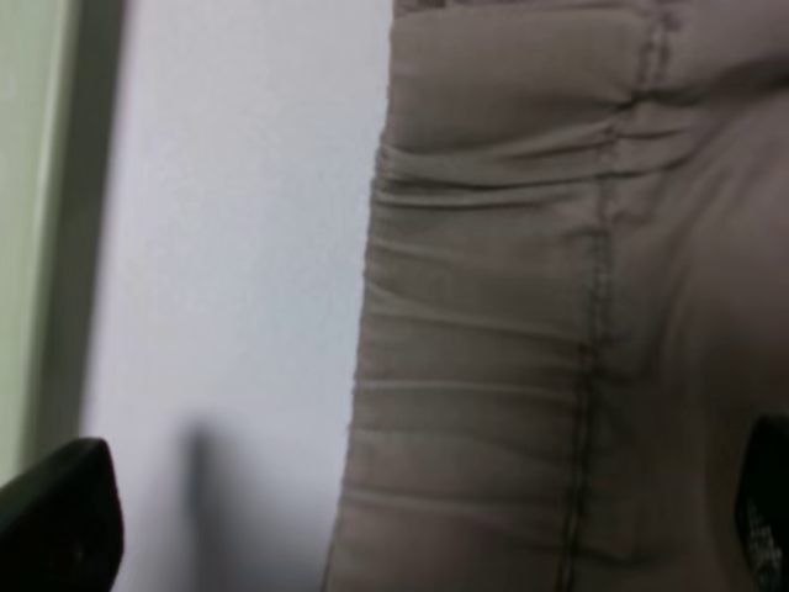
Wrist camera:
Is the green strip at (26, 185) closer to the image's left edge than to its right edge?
Yes

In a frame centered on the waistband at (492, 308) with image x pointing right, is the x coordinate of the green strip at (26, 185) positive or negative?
Negative

